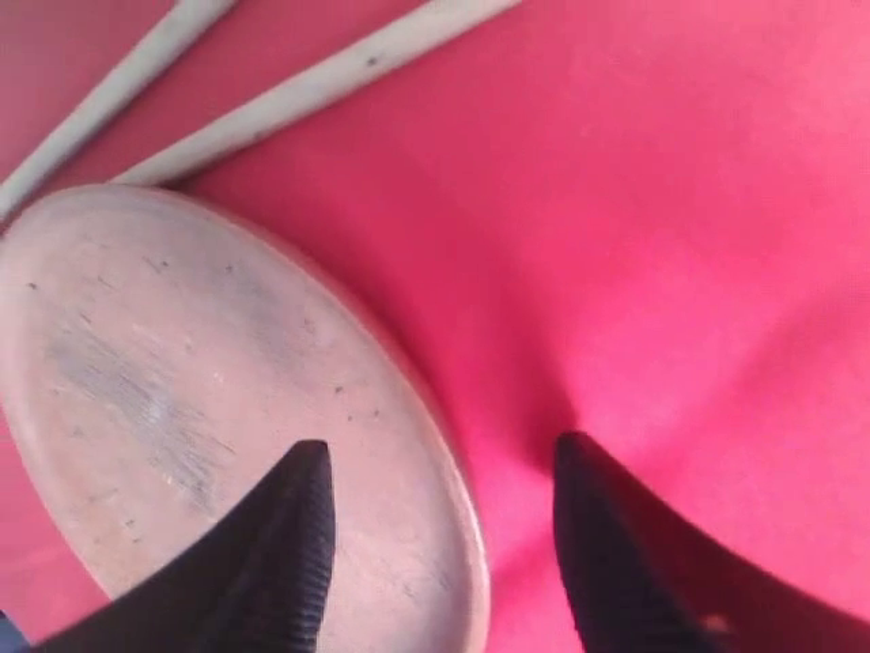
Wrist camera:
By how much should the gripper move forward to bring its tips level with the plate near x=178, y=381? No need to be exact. About 5 cm along the axis.
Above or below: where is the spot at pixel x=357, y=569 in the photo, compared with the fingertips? In the photo, the spot at pixel x=357, y=569 is below the fingertips.
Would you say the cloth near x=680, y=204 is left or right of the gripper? Right, as far as I can tell.
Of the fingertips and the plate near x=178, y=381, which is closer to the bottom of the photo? The fingertips are nearer the bottom of the photo than the plate near x=178, y=381.
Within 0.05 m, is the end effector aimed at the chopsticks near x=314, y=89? no
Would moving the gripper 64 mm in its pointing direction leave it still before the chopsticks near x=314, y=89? no
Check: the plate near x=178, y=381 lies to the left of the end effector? yes
